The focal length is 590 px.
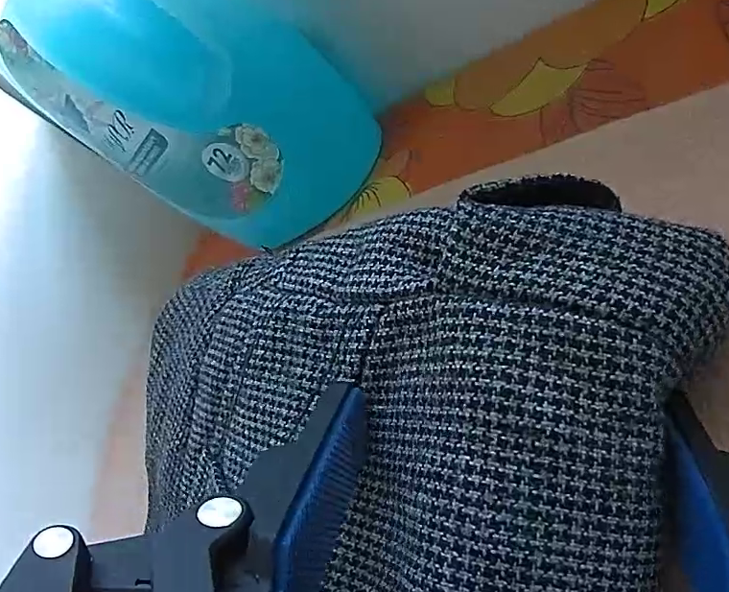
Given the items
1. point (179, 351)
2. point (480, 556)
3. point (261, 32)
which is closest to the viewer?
point (480, 556)

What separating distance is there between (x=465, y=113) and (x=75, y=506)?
0.453 metres

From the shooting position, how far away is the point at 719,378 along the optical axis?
111 millimetres

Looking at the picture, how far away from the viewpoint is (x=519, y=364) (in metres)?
0.099

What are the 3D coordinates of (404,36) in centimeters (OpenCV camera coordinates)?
(1.6, -13.0, 27.8)

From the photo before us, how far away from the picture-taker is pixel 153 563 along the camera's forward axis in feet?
0.242

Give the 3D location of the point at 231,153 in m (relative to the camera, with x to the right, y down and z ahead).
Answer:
(-0.069, -0.070, 0.290)

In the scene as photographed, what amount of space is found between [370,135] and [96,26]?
158 mm

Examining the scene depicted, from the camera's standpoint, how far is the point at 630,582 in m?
0.083

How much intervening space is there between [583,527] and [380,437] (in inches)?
1.75

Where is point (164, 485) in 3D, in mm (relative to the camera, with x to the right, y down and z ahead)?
(-71, 64, 188)

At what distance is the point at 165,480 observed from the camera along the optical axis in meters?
0.187

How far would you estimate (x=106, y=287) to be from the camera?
50.1 cm

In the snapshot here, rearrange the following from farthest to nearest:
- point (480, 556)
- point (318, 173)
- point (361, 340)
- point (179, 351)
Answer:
point (318, 173) → point (179, 351) → point (361, 340) → point (480, 556)

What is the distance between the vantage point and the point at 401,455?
4.36 inches

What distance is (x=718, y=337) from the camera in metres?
0.098

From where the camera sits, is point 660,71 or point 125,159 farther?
point 125,159

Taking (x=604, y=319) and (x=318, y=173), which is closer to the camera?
(x=604, y=319)

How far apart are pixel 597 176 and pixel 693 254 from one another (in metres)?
0.078

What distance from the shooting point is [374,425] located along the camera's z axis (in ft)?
0.389

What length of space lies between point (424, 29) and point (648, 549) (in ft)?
0.832

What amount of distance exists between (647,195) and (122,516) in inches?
15.42

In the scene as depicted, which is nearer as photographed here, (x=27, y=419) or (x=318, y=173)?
(x=318, y=173)
